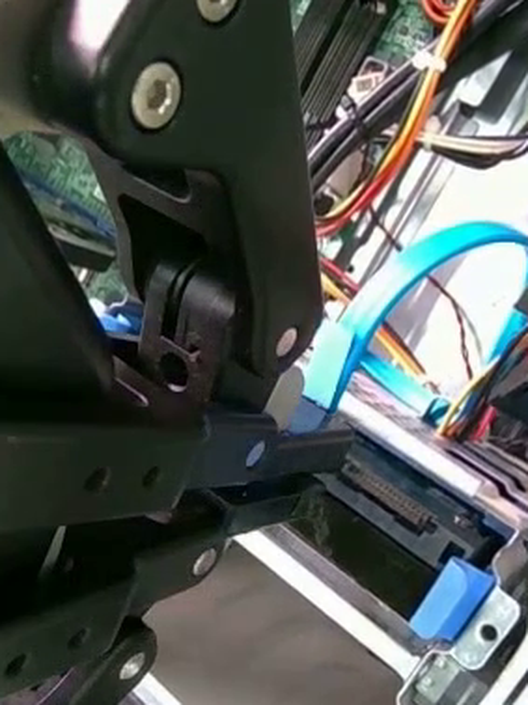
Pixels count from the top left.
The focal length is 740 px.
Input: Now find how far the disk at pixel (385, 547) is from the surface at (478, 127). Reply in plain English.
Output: Just about 0.211 metres.
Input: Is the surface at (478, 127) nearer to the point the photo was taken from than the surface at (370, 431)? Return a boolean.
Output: False
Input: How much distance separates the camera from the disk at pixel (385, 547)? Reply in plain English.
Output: Maybe 0.159 metres.
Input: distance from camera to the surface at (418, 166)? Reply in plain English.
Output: The camera is 0.328 metres from the surface at (418, 166).
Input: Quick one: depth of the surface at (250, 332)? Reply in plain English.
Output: That's 0.107 metres.
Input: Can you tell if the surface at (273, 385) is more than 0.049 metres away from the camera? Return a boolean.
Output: True
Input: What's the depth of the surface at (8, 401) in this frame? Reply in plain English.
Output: Its depth is about 0.071 metres.
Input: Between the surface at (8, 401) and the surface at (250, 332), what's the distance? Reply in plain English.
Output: About 0.043 metres apart.
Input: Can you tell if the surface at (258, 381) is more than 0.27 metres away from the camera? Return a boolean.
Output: False
